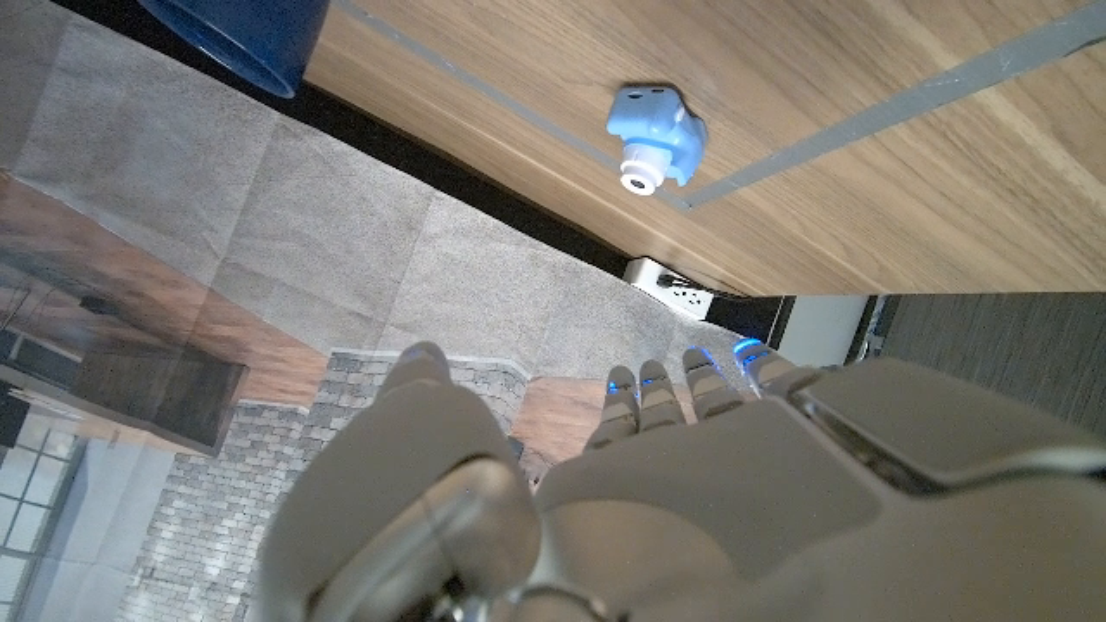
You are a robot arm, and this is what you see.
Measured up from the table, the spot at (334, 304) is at 0.254 metres.
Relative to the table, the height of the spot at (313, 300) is 0.260 metres.
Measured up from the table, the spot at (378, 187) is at 0.092 metres.
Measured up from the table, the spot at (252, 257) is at 0.240 metres.
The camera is 0.176 metres above the table.
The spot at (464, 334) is 0.222 metres above the table.
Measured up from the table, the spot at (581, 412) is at 0.259 metres.
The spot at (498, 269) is 0.118 metres above the table.
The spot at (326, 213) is 0.152 metres above the table.
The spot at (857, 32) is 0.000 metres above the table.
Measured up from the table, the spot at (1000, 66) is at 0.000 metres.
